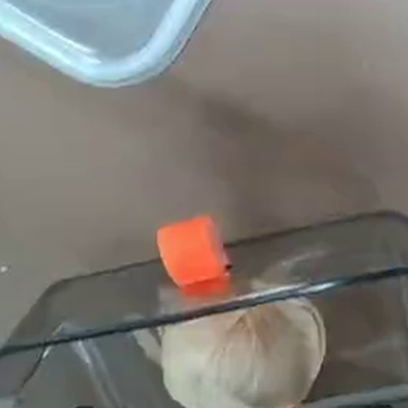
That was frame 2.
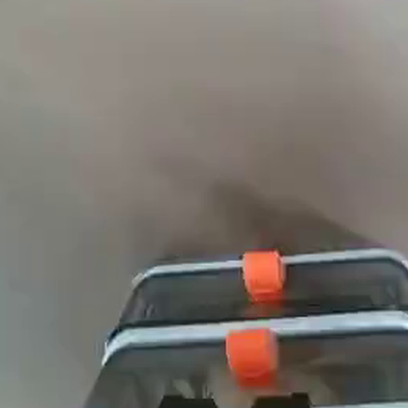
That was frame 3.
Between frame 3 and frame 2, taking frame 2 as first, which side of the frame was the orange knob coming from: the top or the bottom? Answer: the top
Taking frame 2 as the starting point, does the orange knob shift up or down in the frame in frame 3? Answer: down
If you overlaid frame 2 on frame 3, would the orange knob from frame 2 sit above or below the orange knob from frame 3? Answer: above
